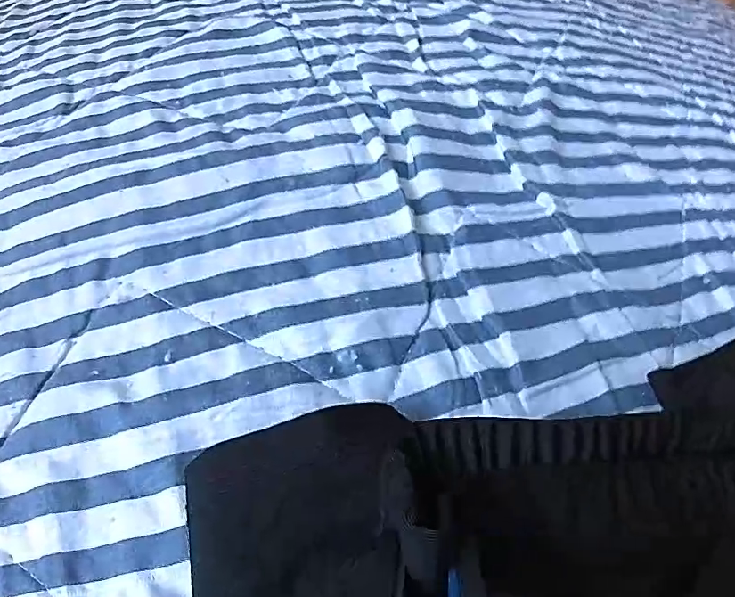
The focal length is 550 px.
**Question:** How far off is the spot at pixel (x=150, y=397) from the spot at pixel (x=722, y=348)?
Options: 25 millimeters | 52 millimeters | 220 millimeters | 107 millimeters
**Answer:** 220 millimeters

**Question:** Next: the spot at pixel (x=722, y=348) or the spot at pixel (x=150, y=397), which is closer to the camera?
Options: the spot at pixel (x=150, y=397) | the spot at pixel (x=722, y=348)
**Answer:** the spot at pixel (x=150, y=397)

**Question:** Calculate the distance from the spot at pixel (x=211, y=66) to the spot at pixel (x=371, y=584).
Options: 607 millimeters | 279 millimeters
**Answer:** 279 millimeters

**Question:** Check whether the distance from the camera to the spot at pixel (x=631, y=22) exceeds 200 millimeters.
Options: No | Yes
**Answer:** Yes

